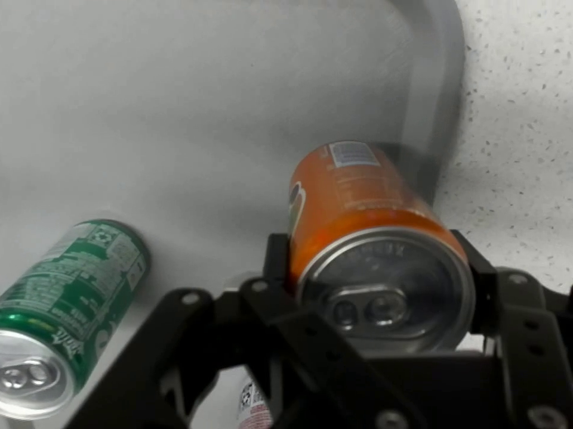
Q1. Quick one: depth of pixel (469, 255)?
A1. 0.146 m.

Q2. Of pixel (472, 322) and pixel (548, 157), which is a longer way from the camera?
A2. Pixel (548, 157).

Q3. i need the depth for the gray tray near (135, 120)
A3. 0.248 m.

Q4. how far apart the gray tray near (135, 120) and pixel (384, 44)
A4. 0.143 m.

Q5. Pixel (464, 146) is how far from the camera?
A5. 0.249 m.

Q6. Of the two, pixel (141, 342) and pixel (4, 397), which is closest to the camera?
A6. Pixel (141, 342).

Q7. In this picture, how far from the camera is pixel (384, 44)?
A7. 0.224 m.

